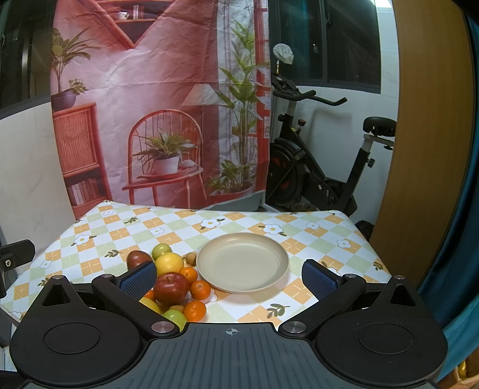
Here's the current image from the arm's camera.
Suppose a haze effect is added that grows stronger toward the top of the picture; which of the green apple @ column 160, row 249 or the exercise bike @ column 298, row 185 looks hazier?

The exercise bike.

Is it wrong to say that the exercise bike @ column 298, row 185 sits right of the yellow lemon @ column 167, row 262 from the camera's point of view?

No.

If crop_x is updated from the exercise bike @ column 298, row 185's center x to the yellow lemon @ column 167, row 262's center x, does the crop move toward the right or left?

Left.

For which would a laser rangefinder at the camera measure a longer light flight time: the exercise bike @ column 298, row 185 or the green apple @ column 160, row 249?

The exercise bike.

